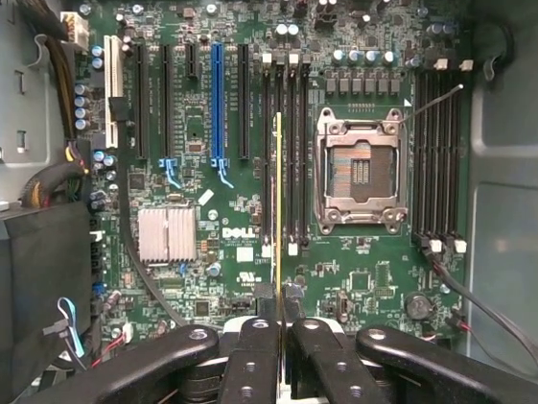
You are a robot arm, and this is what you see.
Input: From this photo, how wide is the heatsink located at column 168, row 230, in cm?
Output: 4.5 centimeters
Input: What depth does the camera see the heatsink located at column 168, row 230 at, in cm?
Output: 30.5 centimeters
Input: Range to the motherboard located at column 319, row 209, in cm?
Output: 31.0 centimeters
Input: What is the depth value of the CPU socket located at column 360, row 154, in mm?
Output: 307 millimeters
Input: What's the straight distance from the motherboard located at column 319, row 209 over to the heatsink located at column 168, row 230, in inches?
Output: 4.9 inches
